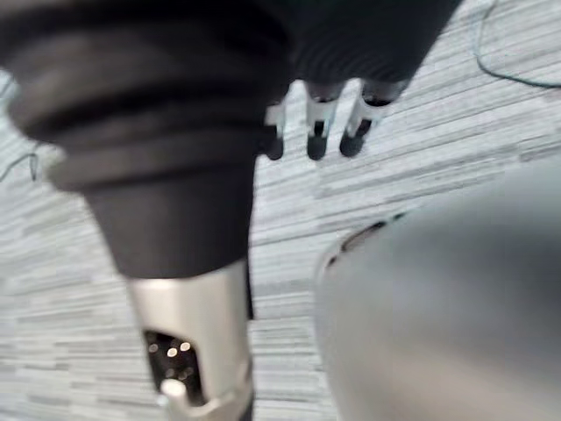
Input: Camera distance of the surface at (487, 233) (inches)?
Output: 4.7 inches.
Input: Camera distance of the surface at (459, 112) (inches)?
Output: 21.7 inches.
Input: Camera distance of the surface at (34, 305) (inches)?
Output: 40.5 inches.
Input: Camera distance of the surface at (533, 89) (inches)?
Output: 19.9 inches.
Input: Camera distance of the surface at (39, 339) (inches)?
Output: 38.7 inches.
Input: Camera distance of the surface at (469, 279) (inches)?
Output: 3.1 inches.
